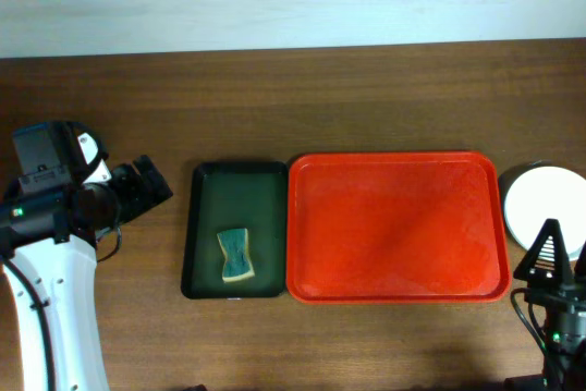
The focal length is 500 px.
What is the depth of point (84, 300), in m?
0.448
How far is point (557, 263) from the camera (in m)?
0.545
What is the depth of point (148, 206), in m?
0.640
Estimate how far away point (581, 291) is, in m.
0.548
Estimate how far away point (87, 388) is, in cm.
40.1
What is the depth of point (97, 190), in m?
0.577
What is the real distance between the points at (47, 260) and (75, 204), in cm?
6.0
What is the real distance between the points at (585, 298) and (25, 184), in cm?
61.0
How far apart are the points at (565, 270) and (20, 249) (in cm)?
54.1
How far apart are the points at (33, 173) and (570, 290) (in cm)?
57.8
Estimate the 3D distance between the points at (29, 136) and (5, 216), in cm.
9.5
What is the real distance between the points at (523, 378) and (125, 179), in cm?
61.0
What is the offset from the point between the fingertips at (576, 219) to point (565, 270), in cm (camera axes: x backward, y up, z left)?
5.1, -5.3, 3.6
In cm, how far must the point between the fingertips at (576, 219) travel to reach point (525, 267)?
8.8
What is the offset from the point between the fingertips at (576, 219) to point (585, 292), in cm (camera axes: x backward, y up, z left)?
4.1, -7.9, 1.0
